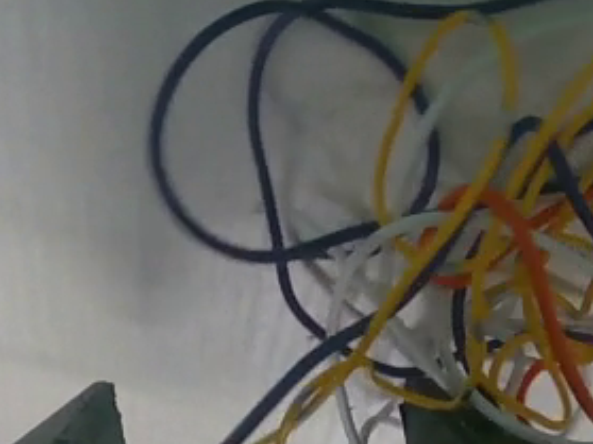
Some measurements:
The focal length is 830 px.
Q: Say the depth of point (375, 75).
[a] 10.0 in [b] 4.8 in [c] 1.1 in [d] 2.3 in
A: [b]
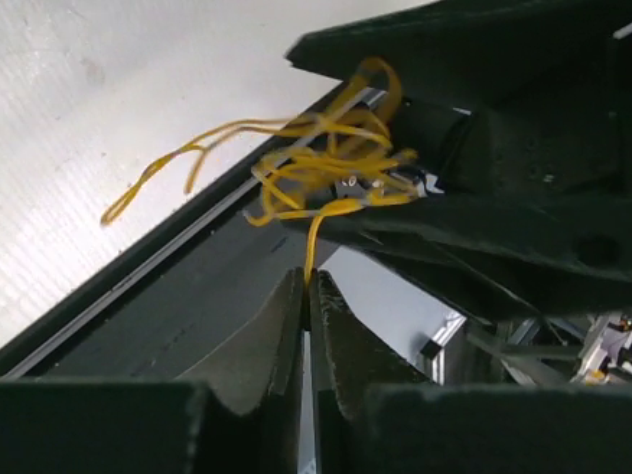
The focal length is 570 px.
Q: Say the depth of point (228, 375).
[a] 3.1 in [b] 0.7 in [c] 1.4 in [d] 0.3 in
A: [a]
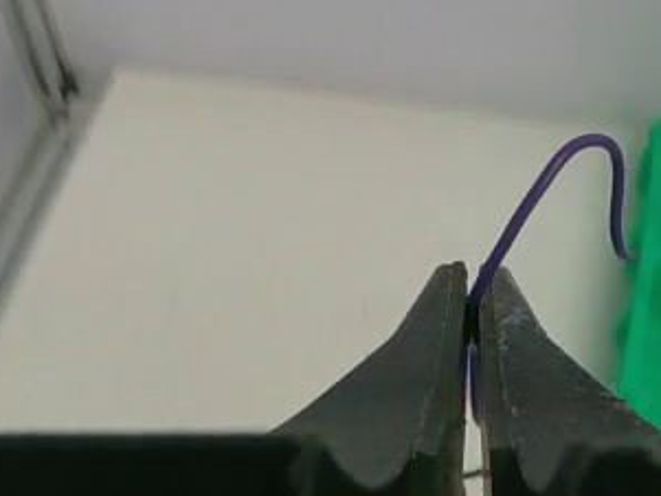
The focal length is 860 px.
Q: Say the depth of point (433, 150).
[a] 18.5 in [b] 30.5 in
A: [b]
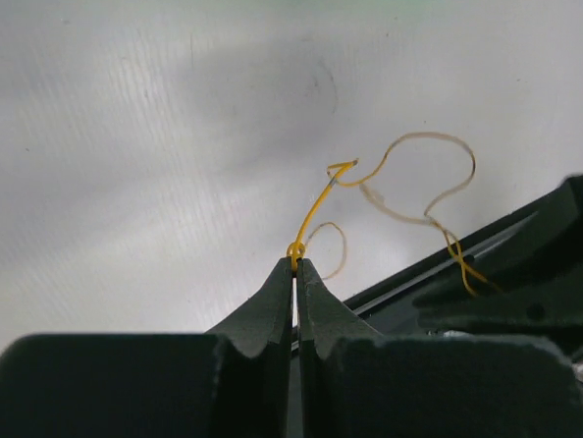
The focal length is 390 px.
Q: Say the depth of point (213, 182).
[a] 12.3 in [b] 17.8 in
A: [a]
